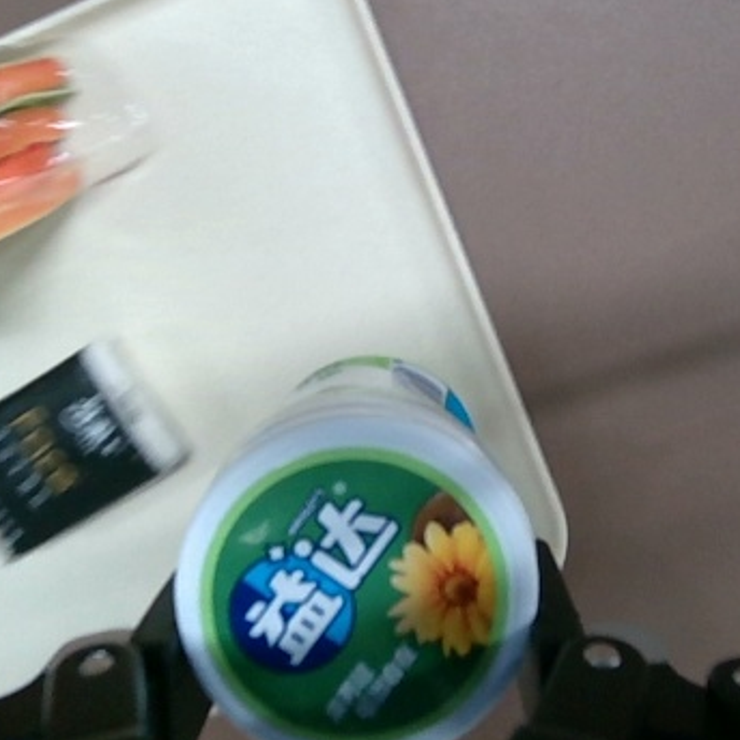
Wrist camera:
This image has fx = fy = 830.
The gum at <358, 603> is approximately 5.3 cm in width.
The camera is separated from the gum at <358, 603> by 12.2 cm.
